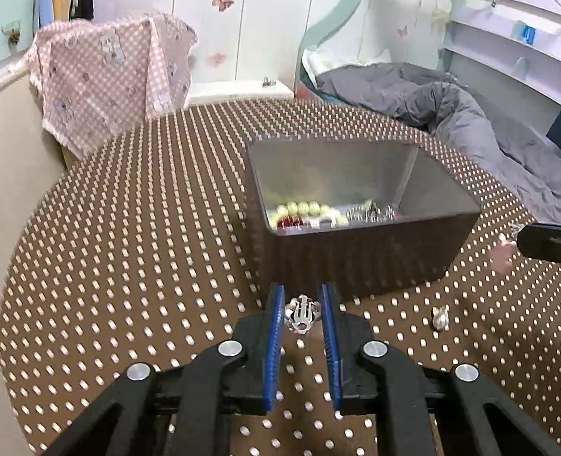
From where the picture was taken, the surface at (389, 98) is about 121.7 centimeters away.
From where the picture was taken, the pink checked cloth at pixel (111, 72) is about 79.4 centimeters away.
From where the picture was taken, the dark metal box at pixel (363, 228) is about 14.1 centimeters away.
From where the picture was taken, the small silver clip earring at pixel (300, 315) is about 12.7 centimeters away.
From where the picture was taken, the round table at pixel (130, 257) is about 19.6 centimeters away.
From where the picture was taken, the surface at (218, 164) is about 29.4 centimeters away.
